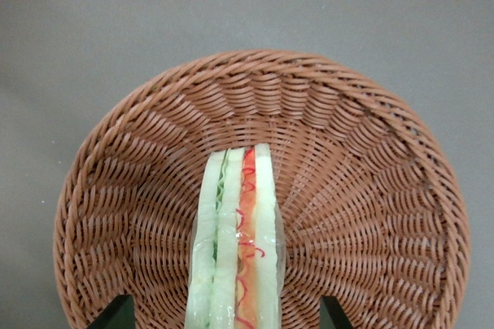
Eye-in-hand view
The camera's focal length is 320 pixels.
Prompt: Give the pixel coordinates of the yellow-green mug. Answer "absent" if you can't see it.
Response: absent

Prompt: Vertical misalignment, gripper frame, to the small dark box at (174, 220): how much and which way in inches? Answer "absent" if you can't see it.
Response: absent

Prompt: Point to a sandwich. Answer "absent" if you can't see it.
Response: (237, 269)

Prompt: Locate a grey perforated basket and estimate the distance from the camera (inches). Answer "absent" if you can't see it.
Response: absent

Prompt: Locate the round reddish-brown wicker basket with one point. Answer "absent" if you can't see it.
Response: (373, 187)

